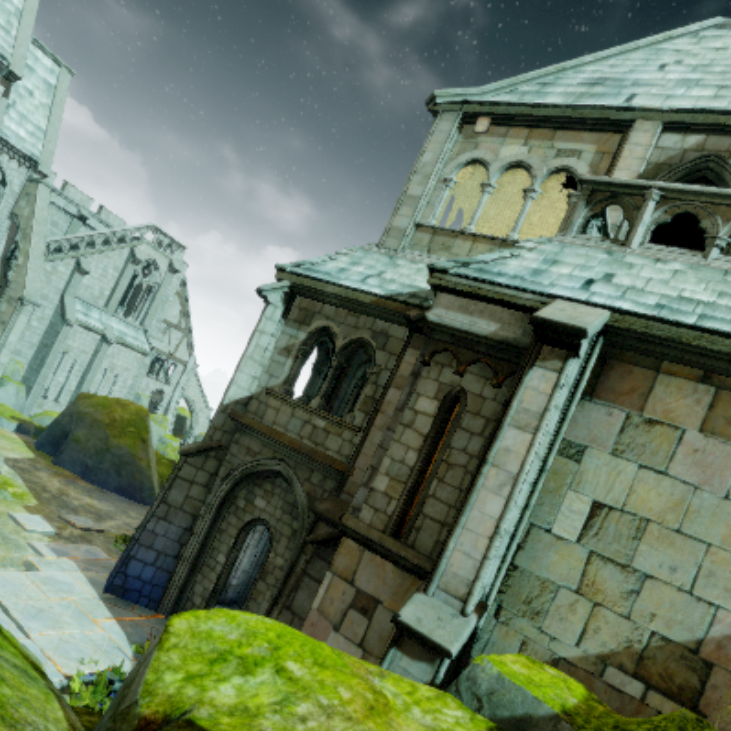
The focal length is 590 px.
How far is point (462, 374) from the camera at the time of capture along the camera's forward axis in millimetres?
9322

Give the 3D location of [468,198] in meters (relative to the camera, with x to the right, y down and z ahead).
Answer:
(2.71, -4.55, 16.80)

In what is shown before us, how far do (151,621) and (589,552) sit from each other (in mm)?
9205

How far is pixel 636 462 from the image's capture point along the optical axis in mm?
8045

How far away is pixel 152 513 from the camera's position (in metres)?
12.7

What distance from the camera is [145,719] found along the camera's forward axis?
2.75 metres

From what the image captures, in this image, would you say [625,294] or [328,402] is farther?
[328,402]

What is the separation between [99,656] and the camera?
32.2ft

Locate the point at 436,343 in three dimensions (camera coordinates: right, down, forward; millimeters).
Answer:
(1089, -334, 9669)

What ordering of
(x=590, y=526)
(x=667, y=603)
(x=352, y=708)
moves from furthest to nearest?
1. (x=590, y=526)
2. (x=667, y=603)
3. (x=352, y=708)

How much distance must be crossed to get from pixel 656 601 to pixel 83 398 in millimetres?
24004

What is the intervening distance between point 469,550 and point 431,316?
3698mm

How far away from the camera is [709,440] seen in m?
7.82

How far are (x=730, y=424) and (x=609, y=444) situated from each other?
133 centimetres

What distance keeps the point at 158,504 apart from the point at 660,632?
981cm

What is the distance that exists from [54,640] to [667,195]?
12608 mm

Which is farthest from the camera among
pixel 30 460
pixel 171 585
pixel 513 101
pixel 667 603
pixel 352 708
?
pixel 30 460

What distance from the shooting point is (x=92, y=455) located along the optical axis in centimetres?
2281

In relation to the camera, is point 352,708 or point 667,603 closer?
point 352,708

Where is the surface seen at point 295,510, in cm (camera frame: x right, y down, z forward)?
(-155, 315, 1249)

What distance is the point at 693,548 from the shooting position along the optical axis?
752 centimetres

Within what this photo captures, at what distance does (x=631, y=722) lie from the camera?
4.14m

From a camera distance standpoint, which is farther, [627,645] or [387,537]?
[387,537]
